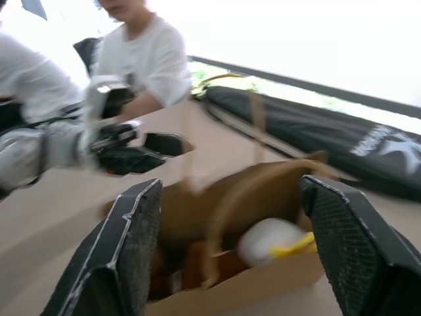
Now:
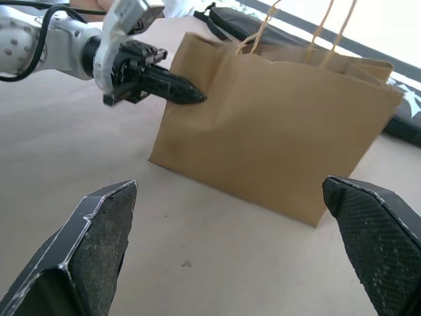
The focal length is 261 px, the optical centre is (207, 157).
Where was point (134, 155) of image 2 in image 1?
hidden
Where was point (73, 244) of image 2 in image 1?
on the gripper
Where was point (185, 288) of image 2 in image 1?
out of view
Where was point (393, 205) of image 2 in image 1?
on the gripper
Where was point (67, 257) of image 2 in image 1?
on the gripper
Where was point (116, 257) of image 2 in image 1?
on the gripper
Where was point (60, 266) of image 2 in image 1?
on the gripper
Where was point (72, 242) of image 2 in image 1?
on the gripper
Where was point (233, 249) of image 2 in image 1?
out of view
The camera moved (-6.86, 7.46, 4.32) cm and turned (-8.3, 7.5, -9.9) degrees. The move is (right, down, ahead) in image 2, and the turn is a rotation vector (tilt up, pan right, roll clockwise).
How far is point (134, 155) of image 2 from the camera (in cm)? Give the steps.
In image 1: hidden, so can't triangulate
Depth ≈ 30.4 cm
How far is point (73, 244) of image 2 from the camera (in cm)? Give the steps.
In image 1: it moves with the camera, so can't triangulate
Depth ≈ 6.0 cm
